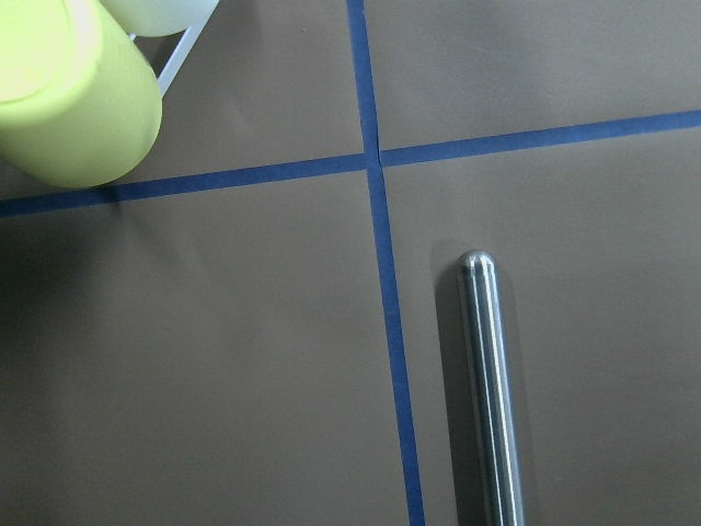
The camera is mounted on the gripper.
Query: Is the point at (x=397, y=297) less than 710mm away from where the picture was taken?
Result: yes
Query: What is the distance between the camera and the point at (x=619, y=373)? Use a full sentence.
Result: The point at (x=619, y=373) is at a depth of 312mm.
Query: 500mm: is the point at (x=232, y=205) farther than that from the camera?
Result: no
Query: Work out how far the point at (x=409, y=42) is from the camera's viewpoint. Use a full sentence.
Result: The point at (x=409, y=42) has a depth from the camera of 294mm.
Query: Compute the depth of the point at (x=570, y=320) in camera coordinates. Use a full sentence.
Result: Along the camera's viewing axis, the point at (x=570, y=320) is 309mm out.
